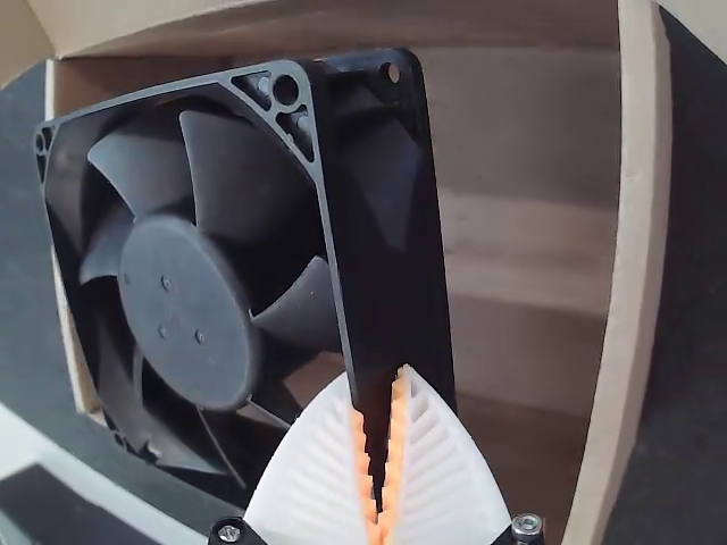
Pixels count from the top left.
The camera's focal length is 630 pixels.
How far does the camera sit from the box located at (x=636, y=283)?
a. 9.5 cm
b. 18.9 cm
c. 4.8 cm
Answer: a.
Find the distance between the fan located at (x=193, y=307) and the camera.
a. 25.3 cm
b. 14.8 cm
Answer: b.
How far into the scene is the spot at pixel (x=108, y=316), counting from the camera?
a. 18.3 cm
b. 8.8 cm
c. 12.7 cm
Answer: a.
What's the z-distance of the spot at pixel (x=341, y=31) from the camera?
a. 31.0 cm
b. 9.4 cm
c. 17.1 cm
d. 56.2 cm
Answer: c.
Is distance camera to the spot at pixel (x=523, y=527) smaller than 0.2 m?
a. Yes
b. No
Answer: a.
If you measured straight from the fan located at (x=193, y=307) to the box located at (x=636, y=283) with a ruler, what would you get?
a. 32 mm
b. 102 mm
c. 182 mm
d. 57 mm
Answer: b.
